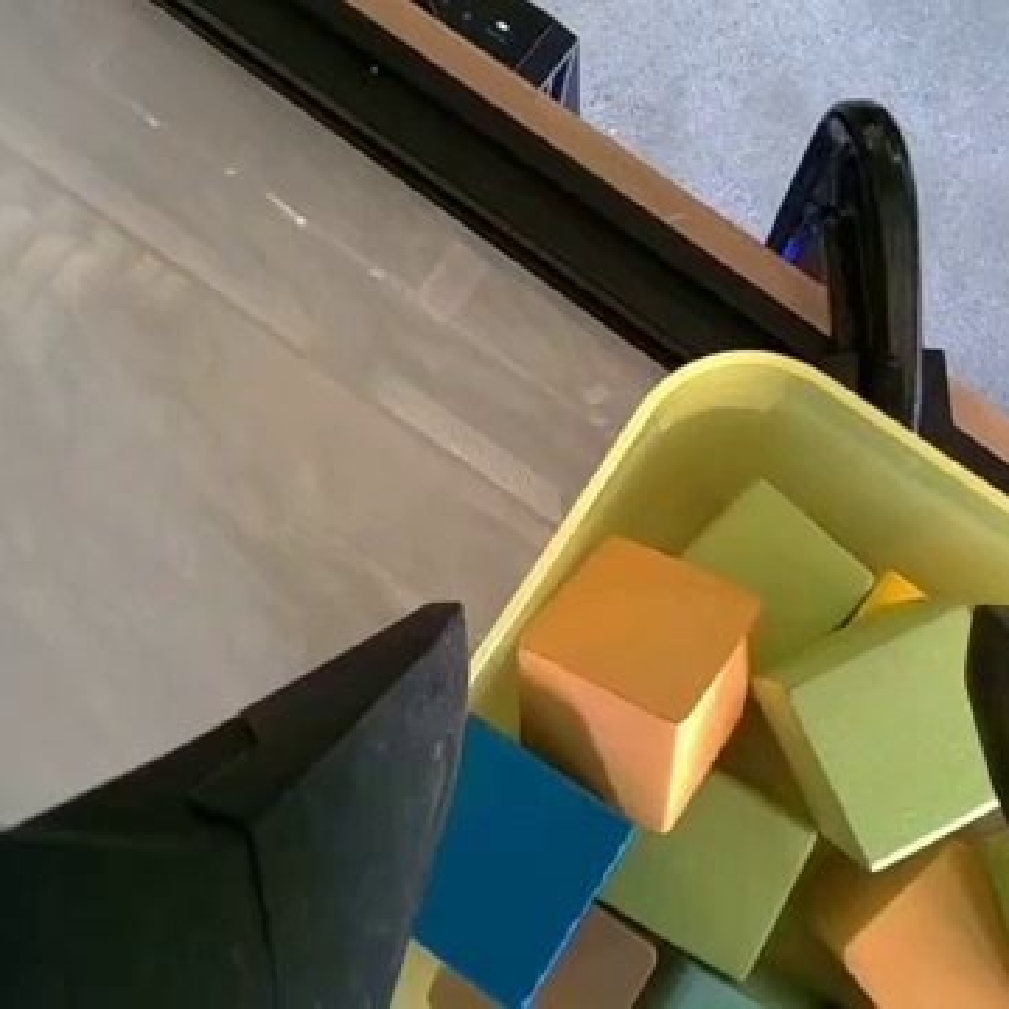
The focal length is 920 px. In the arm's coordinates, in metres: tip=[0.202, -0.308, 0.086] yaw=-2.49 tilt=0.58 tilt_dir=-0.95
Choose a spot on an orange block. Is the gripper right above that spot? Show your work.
Orange block: pixel (634, 643)
Where the gripper would land: (689, 672)
Gap right in the image ≈ -0.008 m
Gap up in the image ≈ 0.005 m
Image right, in the arm's axes = (cos(yaw), sin(yaw)) = (cos(-2.49), sin(-2.49)) = (-0.795, -0.606)
Image up, in the arm's axes = (-sin(yaw), cos(yaw)) = (0.606, -0.795)
Move = gap right × image right + gap up × image up = -0.008 × (-0.795, -0.606) + 0.005 × (0.606, -0.795) = (0.009, 0.001) m
Goal = tip + move = (0.202, -0.308) + (0.009, 0.001) = (0.211, -0.307) m
Length of the move = √(0.009² + 0.001²) = 0.009 m
Lined up (within 0.02 m)? 0.009 < 0.02, so yes
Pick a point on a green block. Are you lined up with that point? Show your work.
Green block: pixel (702, 881)
Where the gripper would land: (689, 672)
Gap right in the image ≈ 0.004 m
Gap up in the image ≈ -0.032 m
Image right, in the arm's axes = (cos(yaw), sin(yaw)) = (cos(-2.49), sin(-2.49)) = (-0.795, -0.606)
Image up, in the arm's axes = (-sin(yaw), cos(yaw)) = (0.606, -0.795)
Move = gap right × image right + gap up × image up = 0.004 × (-0.795, -0.606) + (-0.032) × (0.606, -0.795) = (-0.023, 0.023) m
Goal = tip + move = (0.202, -0.308) + (-0.023, 0.023) = (0.179, -0.285) m
Length of the move = √((-0.023)² + 0.023²) = 0.033 m
Lined up (within 0.02 m)? 0.033 ≥ 0.02, so no
